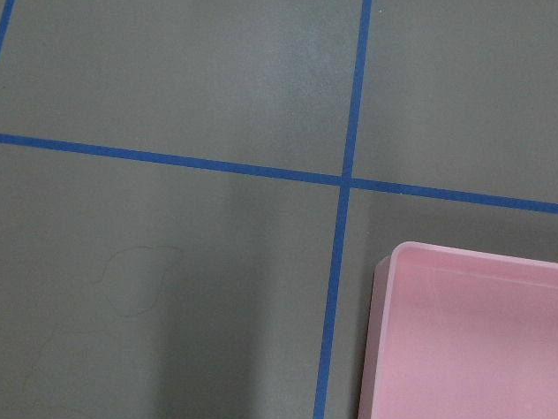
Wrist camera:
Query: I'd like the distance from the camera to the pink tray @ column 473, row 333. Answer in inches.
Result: It's 15.4 in away.
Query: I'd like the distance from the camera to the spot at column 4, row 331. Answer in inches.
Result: It's 15.9 in away.
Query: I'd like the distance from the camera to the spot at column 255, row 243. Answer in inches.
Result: It's 16.2 in away.
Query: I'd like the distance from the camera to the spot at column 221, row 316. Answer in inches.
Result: It's 15.8 in away.
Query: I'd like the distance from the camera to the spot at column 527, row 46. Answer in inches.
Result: It's 17.3 in away.
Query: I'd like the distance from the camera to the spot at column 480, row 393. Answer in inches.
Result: It's 15.0 in away.
